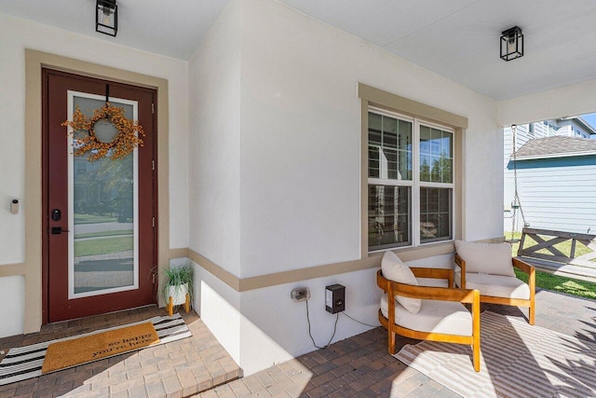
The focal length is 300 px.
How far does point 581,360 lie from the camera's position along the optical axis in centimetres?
264

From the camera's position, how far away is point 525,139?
973cm

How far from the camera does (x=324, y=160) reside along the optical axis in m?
2.86

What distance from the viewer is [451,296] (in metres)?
2.49

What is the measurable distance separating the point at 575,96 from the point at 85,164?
6.62m

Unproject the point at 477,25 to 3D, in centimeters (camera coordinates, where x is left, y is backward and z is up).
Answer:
(-173, -288, 167)

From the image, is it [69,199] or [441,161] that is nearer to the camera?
[69,199]

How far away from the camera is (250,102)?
243cm

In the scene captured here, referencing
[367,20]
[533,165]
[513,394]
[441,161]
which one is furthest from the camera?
[533,165]

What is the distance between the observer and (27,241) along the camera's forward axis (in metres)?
2.92

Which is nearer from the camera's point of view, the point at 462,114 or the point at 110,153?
the point at 110,153

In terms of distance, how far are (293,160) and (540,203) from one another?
9226mm

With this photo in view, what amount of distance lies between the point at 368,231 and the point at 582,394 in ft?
6.71

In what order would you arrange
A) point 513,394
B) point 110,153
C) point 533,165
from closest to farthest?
1. point 513,394
2. point 110,153
3. point 533,165

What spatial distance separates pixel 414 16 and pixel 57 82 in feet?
12.0

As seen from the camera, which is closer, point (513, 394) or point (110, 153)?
point (513, 394)

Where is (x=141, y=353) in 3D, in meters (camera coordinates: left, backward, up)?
(1.37, -2.61, -1.35)

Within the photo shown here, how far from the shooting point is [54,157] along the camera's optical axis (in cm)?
313

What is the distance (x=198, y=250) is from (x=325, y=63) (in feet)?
7.85

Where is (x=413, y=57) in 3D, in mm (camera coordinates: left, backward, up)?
(-1379, -3549, 1683)

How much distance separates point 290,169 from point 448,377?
2116 mm

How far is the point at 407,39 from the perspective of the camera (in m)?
3.15

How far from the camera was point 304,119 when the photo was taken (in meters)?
2.73
